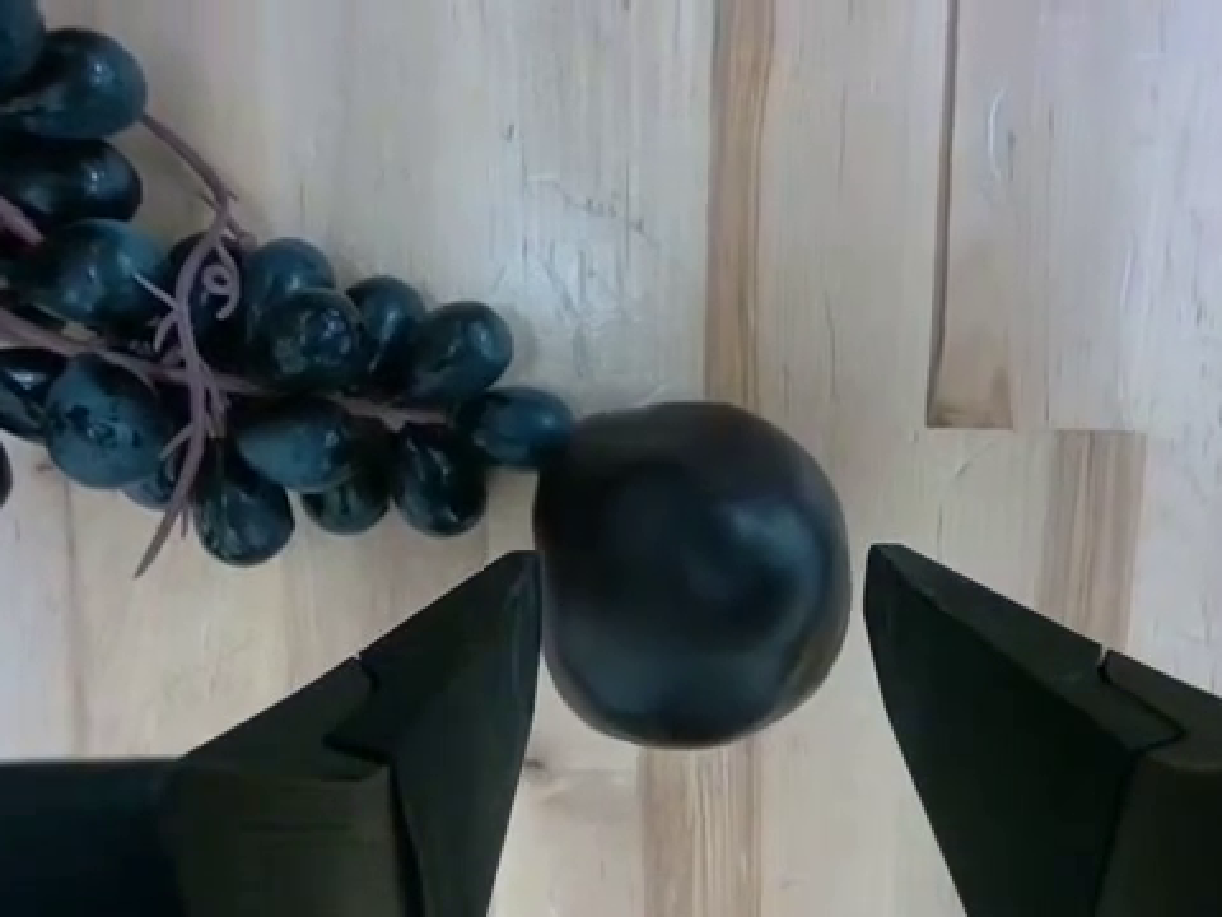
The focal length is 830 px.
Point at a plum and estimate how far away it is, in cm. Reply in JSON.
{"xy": [696, 574], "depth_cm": 11.9}
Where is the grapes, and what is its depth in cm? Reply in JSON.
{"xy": [133, 388], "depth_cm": 13.2}
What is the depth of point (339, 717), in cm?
6.4
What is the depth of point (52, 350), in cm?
13.7
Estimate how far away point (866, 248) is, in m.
0.158
